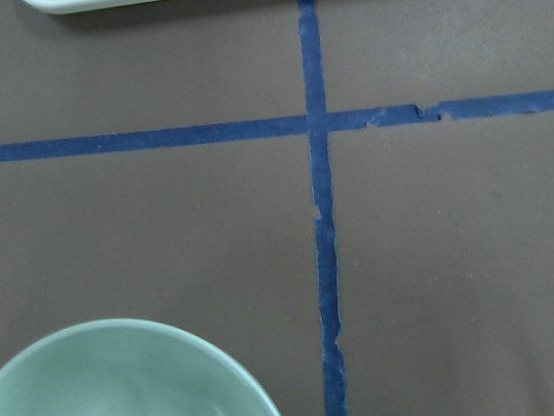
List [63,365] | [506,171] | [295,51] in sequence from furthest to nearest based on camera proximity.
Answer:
1. [295,51]
2. [506,171]
3. [63,365]

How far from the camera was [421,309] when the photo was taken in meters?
0.21

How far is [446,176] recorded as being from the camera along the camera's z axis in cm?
22.2

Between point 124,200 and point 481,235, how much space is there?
17.3 centimetres

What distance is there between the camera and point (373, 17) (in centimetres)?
24.0

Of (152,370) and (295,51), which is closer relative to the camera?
(152,370)

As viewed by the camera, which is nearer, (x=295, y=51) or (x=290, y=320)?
(x=290, y=320)

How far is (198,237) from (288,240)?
45 millimetres

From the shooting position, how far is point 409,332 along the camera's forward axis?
0.699 ft

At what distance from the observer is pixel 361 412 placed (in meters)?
0.21

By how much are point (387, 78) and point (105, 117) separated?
0.15m

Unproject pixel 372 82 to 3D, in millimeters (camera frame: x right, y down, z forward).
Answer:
(48, -62, 234)

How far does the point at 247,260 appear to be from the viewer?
0.747 feet

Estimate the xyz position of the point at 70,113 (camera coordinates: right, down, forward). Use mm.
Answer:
(-111, -51, 253)

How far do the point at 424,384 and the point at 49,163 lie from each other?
214 mm

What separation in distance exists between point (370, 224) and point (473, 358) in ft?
0.24

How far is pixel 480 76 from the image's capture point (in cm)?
22.8

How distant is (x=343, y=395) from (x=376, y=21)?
0.595 feet

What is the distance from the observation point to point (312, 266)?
0.22 m

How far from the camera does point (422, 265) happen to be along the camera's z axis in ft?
0.71

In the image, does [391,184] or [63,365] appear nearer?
[63,365]

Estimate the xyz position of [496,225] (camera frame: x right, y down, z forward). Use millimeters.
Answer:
(99, 8, 216)

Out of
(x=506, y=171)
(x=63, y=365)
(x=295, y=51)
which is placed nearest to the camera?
(x=63, y=365)
